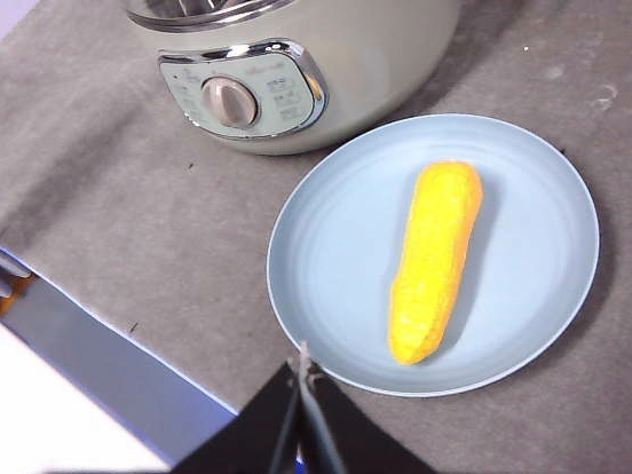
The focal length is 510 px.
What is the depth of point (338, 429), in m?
0.093
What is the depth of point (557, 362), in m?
0.282
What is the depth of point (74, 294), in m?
0.436
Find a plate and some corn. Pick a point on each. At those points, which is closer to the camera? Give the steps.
Plate: pixel (326, 246), depth ≈ 36.5 cm
Corn: pixel (433, 261), depth ≈ 29.7 cm
Depths: 29.7 < 36.5
Closer: corn
